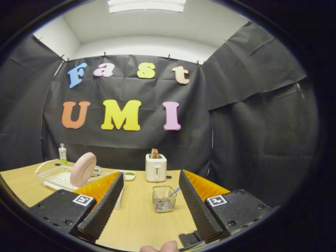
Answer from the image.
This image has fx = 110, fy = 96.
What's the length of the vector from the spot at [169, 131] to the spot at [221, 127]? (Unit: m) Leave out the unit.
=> 0.499
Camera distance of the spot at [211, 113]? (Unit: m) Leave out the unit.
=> 1.156
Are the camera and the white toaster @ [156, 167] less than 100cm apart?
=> Yes
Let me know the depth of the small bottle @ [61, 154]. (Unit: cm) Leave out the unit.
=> 48.4
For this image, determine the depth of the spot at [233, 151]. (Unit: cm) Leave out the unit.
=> 79.1
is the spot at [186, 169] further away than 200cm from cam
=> No
